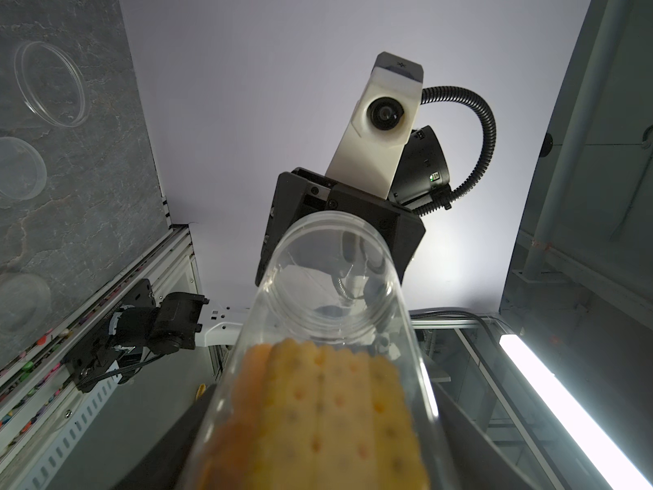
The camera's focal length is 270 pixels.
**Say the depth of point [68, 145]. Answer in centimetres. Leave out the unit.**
36.2

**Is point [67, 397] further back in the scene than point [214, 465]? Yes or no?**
Yes.

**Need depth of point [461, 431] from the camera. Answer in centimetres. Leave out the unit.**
7.2

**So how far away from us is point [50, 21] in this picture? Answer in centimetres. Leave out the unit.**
33.4

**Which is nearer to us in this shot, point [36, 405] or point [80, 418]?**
point [36, 405]

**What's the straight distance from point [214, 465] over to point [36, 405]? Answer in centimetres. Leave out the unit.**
44.3

